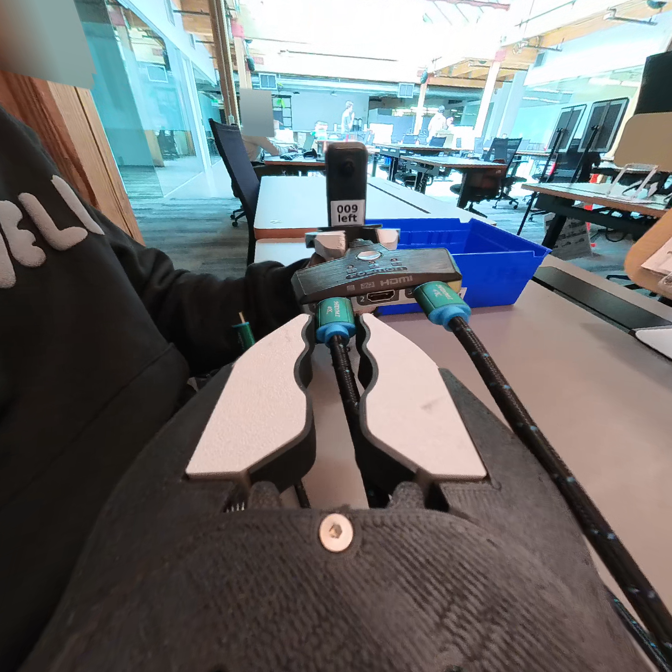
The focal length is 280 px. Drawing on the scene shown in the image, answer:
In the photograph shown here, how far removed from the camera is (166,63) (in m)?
4.488

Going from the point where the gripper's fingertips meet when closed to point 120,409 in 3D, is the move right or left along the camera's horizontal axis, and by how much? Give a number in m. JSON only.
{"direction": "left", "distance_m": 0.172}

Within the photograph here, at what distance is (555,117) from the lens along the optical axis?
16.096 feet

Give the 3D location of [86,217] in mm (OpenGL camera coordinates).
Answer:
(-236, 112, -267)

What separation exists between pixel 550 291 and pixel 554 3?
24.280ft

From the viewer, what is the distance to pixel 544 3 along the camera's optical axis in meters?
4.690

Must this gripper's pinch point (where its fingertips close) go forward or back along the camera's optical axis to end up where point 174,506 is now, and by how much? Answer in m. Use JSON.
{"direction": "back", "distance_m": 0.087}

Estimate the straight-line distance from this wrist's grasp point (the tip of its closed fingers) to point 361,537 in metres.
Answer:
0.104

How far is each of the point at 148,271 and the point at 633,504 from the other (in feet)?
1.791

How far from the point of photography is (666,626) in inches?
2.39

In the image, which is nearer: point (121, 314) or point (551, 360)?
point (121, 314)

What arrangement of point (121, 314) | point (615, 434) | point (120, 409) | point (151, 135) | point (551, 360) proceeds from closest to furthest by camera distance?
point (120, 409) → point (121, 314) → point (615, 434) → point (551, 360) → point (151, 135)

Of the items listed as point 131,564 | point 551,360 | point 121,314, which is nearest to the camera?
point 131,564

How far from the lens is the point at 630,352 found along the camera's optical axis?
0.404m

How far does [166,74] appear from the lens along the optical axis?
4.509 metres

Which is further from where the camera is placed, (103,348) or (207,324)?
(207,324)

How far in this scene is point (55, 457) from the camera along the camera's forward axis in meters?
0.187

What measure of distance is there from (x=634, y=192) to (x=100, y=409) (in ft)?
8.535

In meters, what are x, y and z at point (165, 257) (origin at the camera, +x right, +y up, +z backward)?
(-0.236, 0.109, -0.391)

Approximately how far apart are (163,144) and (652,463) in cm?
625.6

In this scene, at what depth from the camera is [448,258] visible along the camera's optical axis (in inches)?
6.41

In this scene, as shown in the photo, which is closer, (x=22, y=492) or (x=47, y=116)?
(x=22, y=492)

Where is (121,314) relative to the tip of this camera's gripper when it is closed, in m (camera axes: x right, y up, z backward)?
(-0.196, 0.011, -0.112)

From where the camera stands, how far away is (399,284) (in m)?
0.152

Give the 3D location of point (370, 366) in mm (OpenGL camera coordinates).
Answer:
(12, -11, -97)

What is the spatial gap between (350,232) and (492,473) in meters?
0.266

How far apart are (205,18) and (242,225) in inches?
165.14
